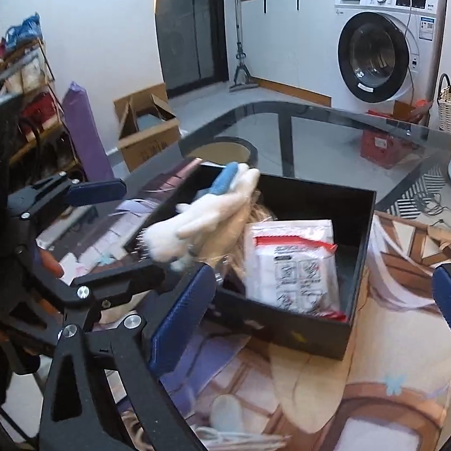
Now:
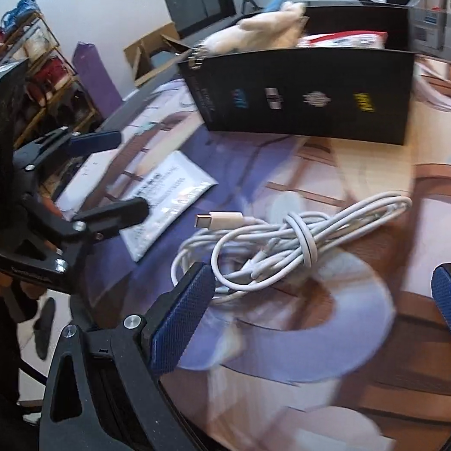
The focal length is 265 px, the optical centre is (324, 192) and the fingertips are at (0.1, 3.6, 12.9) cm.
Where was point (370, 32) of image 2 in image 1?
[321, 229]
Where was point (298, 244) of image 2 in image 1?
out of view
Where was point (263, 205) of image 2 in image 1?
[207, 403]
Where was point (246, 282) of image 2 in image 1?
out of view
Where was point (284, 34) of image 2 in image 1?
[230, 224]
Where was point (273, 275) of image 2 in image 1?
out of view
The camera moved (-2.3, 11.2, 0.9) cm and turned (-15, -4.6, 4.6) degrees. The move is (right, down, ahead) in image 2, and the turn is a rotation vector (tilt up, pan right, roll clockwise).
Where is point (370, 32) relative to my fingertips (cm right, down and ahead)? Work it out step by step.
Same point in image 1: (321, 229)
Lens distortion: too large to triangulate
Estimated depth ≈ 17.4 cm
Right of the camera ≈ 3.6 cm
Down from the camera ≈ -12.3 cm
Offset = (right, down, depth) − fingertips = (3.6, -12.3, 17.4) − (0.1, 3.6, 12.9) = (3.5, -15.9, 4.5) cm
Would the fingertips close on that exact spot? no
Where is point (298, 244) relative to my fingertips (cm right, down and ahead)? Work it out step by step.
Same point in image 1: out of view, so can't triangulate
Estimated depth ≈ 12.8 cm
Right of the camera = (x − centre x) × depth ÷ focal length = (298 − 324) × 12.8 ÷ 265 = -1.3 cm
Down from the camera = (y − centre y) × depth ÷ focal length = (244 − 192) × 12.8 ÷ 265 = 2.5 cm
Offset = (right, down, depth) − fingertips = (-1.3, 2.5, 12.8) − (0.1, 3.6, 12.9) = (-1.4, -1.1, -0.1) cm
Would the fingertips close on that exact spot? maybe
